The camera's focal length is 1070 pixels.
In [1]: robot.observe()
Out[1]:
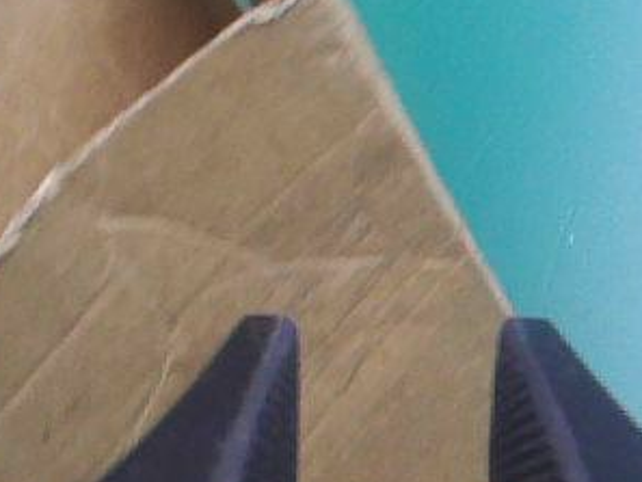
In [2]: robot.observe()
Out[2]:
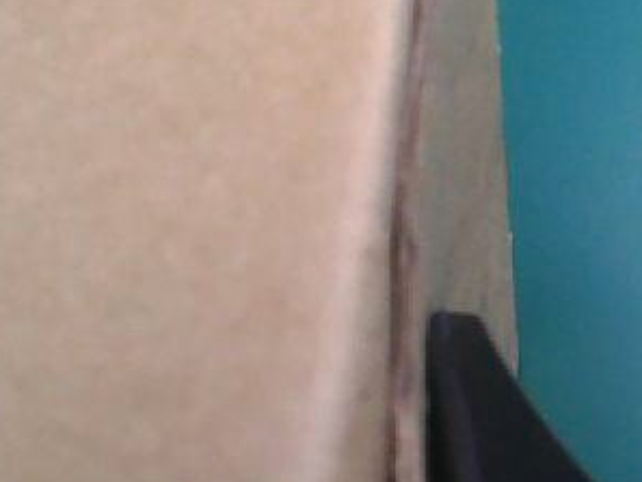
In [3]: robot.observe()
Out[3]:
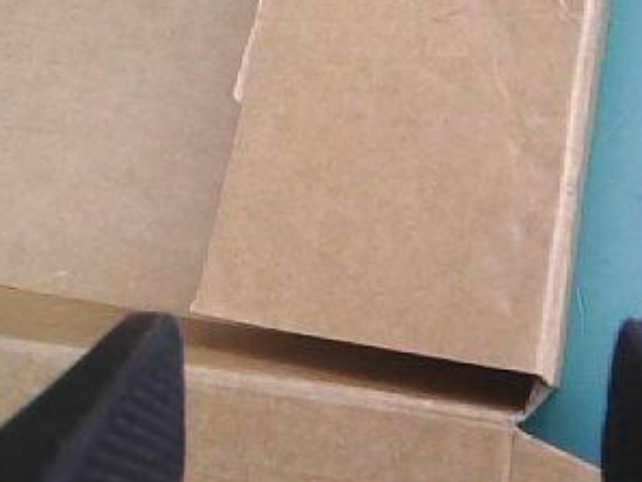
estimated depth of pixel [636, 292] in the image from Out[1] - 0.337 m
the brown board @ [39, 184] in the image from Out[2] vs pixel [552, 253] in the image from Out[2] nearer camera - the brown board @ [39, 184] in the image from Out[2]
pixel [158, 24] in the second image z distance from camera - 0.096 m
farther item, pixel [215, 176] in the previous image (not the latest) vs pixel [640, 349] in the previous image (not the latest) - pixel [640, 349] in the previous image (not the latest)
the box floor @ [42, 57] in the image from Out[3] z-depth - 0.381 m
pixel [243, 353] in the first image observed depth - 0.109 m
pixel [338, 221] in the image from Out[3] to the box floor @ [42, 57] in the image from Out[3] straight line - 0.175 m
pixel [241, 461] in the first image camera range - 0.090 m
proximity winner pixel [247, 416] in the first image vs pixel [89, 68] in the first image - pixel [247, 416] in the first image
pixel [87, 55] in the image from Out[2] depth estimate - 0.096 m
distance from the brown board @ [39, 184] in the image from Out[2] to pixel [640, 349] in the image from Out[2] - 0.189 m
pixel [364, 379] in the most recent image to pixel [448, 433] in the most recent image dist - 0.025 m
